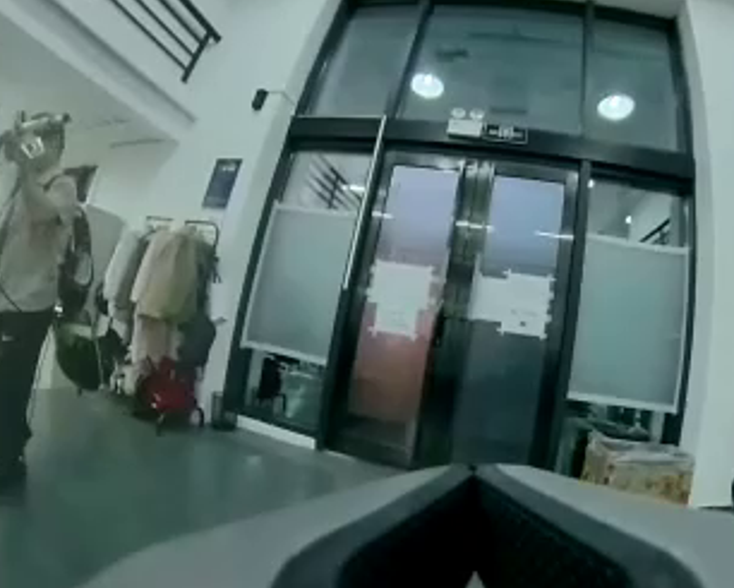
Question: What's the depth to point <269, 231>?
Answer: 304.4 cm

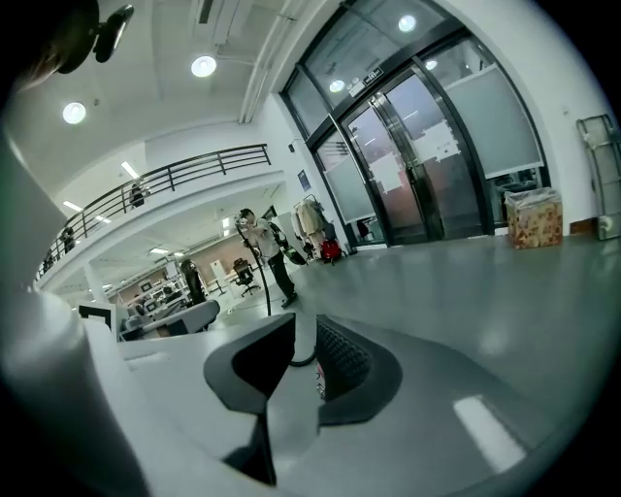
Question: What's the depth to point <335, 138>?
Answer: 235.1 cm

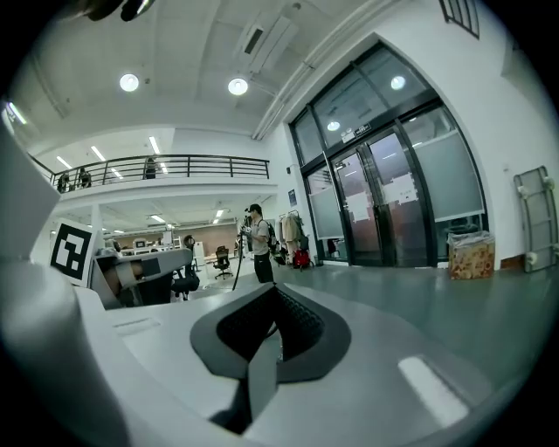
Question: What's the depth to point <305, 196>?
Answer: 336.6 cm

